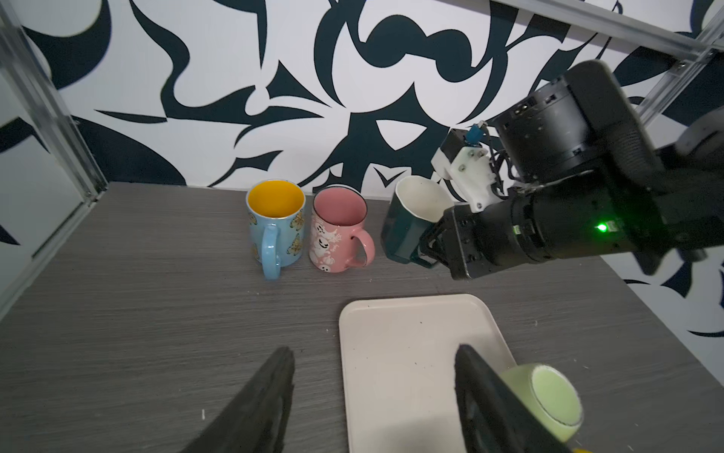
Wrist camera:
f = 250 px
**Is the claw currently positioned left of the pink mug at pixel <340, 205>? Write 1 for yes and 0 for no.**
0

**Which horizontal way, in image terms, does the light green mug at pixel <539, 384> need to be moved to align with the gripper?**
Left.

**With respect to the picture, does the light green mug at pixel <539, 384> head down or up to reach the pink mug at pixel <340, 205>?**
Up.

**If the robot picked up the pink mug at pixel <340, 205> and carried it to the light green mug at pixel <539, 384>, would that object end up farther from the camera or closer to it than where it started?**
Closer.

